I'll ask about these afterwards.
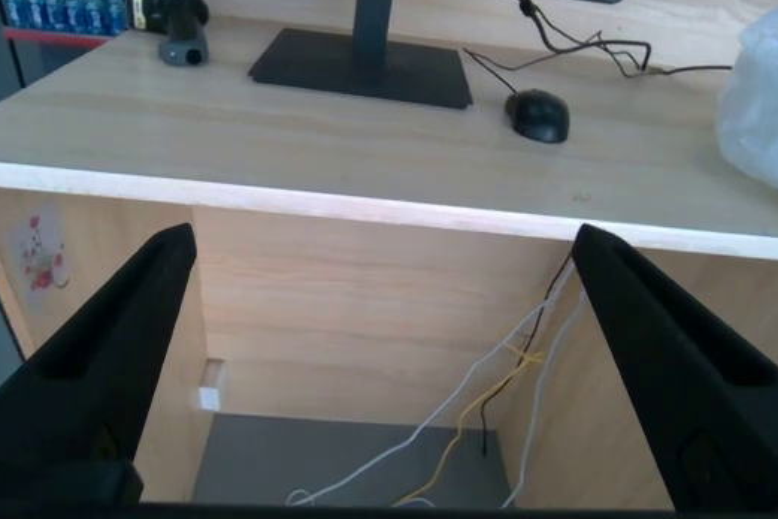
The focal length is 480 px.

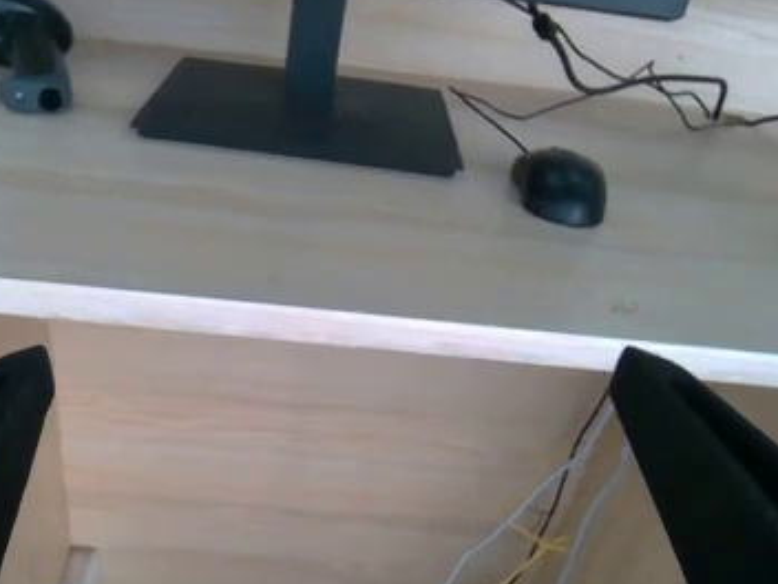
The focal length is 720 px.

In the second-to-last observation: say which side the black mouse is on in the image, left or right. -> right
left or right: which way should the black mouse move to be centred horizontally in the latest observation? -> left
